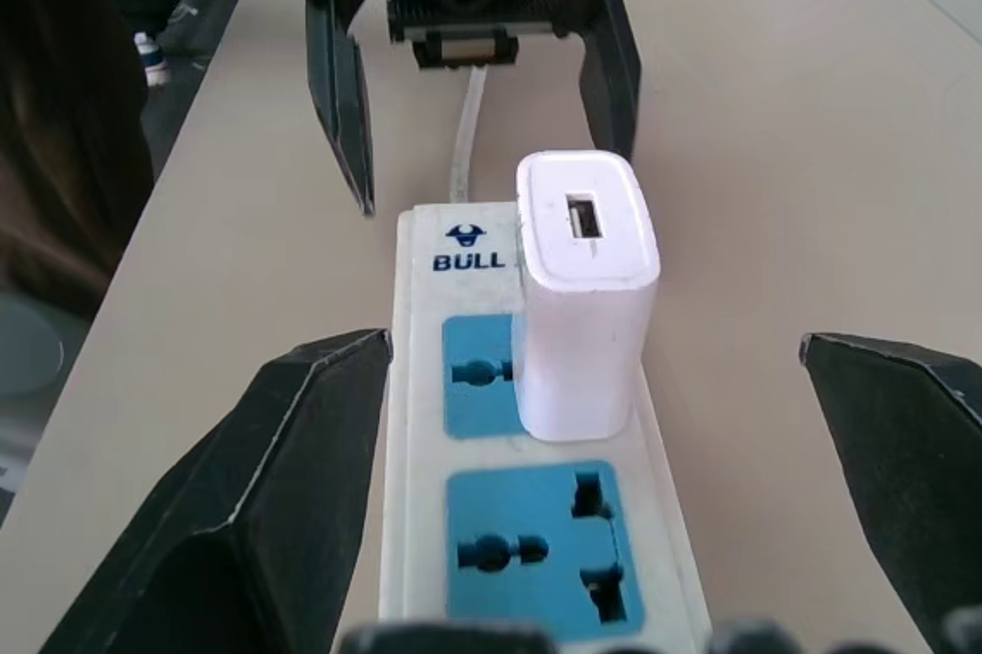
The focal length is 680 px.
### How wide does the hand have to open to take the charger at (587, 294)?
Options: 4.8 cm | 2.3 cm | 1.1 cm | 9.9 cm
2.3 cm

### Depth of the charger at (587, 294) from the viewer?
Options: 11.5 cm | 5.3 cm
11.5 cm

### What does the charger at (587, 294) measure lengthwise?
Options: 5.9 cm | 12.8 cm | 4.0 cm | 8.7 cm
5.9 cm

